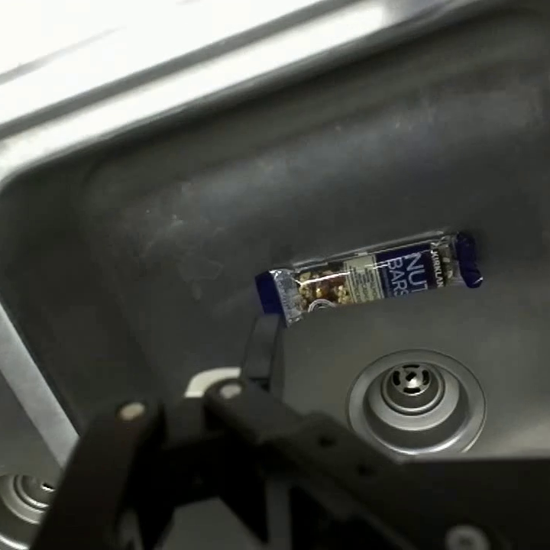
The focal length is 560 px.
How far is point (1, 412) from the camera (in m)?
0.487
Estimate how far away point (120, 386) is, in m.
0.388
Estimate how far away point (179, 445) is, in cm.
10.7
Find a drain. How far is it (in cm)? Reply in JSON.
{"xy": [415, 411], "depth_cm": 49.3}
